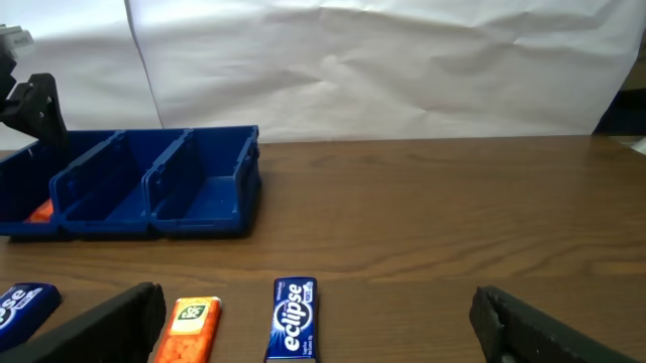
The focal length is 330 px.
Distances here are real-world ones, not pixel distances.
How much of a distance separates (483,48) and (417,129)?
16.3 cm

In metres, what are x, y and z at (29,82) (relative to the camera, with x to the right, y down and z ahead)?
(-0.279, -0.098, 0.315)

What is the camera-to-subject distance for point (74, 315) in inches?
11.54

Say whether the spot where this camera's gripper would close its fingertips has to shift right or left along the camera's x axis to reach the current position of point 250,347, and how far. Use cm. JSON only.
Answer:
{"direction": "left", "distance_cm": 5.7}

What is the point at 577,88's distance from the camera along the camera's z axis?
558 millimetres

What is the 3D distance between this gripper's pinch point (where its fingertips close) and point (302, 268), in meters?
0.244

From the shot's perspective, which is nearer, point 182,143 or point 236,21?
point 182,143

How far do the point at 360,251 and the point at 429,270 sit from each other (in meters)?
0.072

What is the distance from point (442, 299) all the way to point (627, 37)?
21.40 inches

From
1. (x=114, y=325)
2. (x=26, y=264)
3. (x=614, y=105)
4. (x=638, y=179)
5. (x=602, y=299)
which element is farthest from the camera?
(x=614, y=105)

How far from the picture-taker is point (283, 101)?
1.861 feet

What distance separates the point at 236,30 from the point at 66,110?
0.341 meters

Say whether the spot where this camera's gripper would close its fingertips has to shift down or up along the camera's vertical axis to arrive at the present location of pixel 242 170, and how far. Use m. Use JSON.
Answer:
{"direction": "up", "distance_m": 0.046}

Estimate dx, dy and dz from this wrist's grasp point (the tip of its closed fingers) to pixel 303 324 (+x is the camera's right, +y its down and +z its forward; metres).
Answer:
(-0.014, 0.079, 0.158)

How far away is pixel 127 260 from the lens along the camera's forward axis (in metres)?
0.353

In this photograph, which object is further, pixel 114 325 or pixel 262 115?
pixel 262 115

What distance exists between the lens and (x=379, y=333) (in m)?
0.271

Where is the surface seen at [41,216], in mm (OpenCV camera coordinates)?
(-340, 39, 400)

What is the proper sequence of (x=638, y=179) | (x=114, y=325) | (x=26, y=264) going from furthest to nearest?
(x=638, y=179), (x=26, y=264), (x=114, y=325)

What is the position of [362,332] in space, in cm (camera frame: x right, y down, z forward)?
(3.4, 12.2, 27.3)

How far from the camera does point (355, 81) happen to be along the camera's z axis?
549 mm

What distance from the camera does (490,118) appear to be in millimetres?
586

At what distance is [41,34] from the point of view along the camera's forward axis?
511 millimetres

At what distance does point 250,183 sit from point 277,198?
56mm

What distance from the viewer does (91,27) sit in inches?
19.86

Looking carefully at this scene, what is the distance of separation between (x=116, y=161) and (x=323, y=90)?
0.328 meters

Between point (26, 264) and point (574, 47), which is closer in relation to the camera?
point (26, 264)
